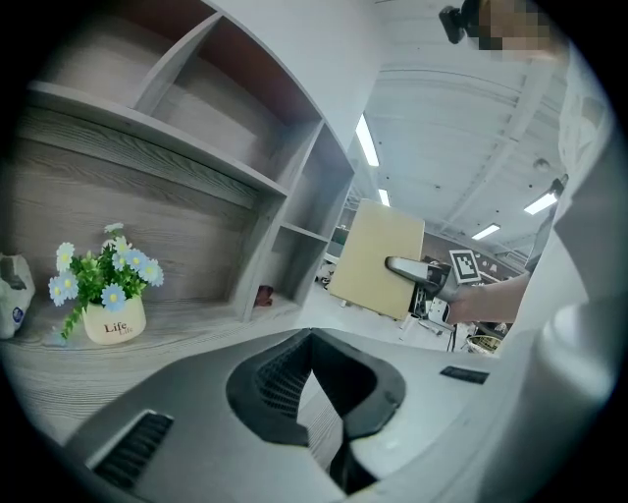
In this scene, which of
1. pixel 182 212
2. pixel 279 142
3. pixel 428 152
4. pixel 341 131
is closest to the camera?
pixel 182 212

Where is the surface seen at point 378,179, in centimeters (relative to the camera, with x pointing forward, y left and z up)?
(344.7, -162.1, 186.4)

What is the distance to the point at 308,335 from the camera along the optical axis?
0.313 ft

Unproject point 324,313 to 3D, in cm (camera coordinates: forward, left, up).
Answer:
(218.0, -13.5, -96.6)

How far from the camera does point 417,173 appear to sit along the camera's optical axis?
2.512 metres

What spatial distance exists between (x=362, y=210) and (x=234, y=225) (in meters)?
0.330

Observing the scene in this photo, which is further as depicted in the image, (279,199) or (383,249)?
(279,199)

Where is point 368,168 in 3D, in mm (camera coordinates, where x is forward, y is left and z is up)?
(3035, -1212, 1899)

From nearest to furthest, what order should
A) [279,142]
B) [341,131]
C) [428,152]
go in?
1. [279,142]
2. [341,131]
3. [428,152]

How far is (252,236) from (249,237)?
1.3 cm

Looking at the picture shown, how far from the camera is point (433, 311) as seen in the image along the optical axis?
0.697ft

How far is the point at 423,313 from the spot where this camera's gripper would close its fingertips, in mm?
234

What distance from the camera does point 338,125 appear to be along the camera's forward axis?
20.80 inches

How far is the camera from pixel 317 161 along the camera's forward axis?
512mm

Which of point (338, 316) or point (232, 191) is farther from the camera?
point (338, 316)

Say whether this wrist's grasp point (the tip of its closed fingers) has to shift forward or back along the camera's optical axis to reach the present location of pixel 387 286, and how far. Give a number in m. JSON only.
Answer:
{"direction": "forward", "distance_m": 0.148}

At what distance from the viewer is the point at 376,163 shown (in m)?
2.220

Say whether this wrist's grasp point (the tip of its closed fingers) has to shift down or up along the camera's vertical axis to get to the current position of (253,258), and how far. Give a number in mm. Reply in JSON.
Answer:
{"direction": "up", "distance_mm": 34}

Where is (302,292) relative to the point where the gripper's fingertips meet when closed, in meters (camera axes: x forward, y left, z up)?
(0.475, 0.060, -0.112)

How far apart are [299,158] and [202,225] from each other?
280mm

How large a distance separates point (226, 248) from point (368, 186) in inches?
175.96

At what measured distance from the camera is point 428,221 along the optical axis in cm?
434.2

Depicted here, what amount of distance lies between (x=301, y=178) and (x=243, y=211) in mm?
238

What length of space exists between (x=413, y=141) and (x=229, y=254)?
2893 millimetres

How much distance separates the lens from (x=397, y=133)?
70.03 inches

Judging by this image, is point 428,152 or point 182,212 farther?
point 428,152

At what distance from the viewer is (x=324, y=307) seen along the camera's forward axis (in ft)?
8.005
